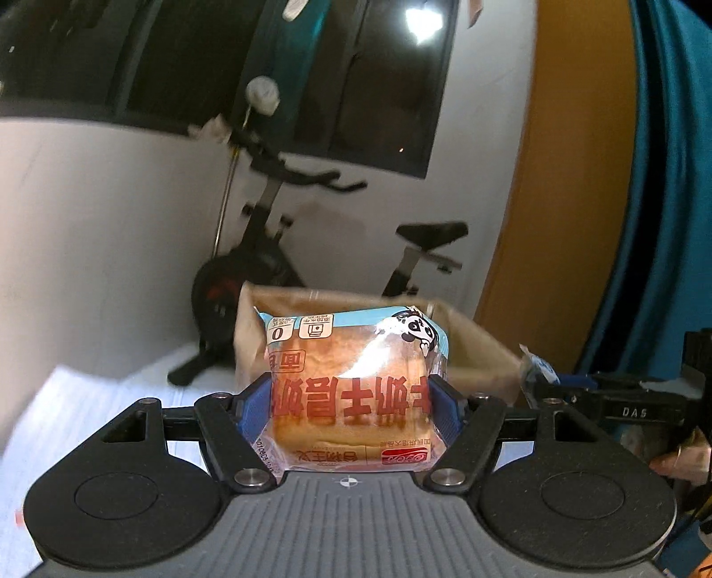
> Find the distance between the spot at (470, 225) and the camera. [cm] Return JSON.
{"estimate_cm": 129.1}
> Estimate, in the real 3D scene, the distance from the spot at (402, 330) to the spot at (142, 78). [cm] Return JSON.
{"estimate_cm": 134.5}
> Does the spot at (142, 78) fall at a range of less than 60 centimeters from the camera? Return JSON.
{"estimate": false}
